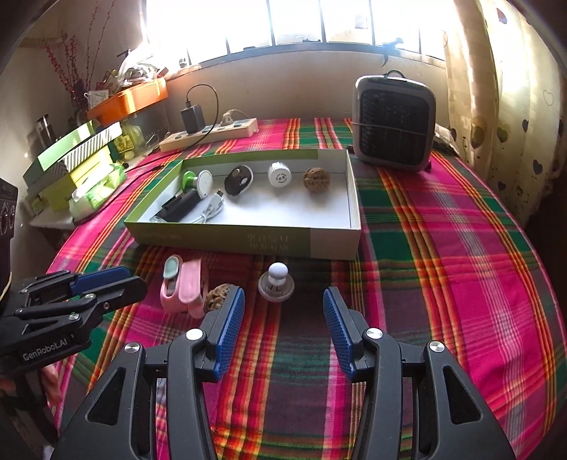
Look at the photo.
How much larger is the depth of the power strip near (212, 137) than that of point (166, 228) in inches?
Approximately 10.0 inches.
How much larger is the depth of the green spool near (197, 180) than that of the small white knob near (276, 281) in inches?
Approximately 3.9 inches.
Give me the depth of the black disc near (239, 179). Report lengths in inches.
I'd say 9.9 inches.
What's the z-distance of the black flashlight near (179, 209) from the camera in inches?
9.1 inches or so.
